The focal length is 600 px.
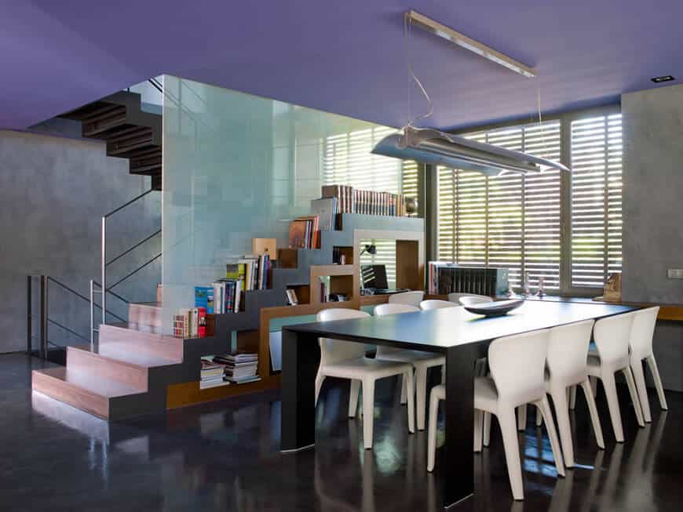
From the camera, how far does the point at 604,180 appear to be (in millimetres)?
6105

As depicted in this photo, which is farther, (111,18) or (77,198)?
(77,198)

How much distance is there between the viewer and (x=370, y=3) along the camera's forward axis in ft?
11.6

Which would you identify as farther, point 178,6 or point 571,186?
point 571,186

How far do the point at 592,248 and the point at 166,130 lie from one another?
14.3ft

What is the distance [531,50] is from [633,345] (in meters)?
2.25

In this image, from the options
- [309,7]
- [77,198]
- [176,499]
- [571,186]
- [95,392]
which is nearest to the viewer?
[176,499]

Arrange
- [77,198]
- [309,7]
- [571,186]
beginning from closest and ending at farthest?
[309,7], [571,186], [77,198]

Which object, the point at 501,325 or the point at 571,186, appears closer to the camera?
the point at 501,325

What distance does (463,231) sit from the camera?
23.7 ft

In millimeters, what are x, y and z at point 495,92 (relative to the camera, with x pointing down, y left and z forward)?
(-1522, -1431, 5523)

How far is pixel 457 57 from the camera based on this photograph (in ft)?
14.8

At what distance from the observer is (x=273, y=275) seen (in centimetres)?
543

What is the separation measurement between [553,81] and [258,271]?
3.09m

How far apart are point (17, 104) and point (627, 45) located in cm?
556

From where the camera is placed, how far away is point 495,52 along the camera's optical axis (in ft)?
14.1

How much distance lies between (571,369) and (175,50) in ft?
11.5

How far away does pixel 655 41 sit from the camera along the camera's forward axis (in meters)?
4.23

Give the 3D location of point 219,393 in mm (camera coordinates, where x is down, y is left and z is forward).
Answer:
(1152, 1023, 4992)

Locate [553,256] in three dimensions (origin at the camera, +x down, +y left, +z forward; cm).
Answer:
(1, -230, 646)

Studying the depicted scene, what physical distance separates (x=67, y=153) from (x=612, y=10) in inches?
262

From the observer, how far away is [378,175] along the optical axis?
24.2 ft

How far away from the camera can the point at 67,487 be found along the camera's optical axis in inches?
121
